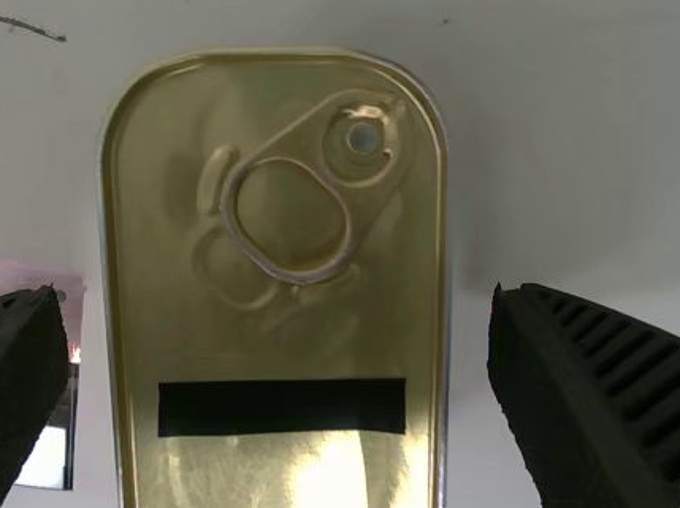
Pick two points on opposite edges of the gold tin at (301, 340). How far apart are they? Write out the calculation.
True size ≈ 5.9 cm
Opposite edges: (109, 343), (445, 338)
Size in the image = √((445 - 109)² + (343 - 338)²) = 336 px
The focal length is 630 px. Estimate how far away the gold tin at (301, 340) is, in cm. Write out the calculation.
Depth = focal length · true size / size in the image = 630 · 5.9 / 336 = 11.1 cm
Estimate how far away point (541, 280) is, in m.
0.15
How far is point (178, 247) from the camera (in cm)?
10.7
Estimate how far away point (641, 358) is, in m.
0.09
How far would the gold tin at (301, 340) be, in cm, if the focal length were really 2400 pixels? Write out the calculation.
Depth = focal length · true size / size in the image = 2400 · 5.9 / 336 = 42.1 cm
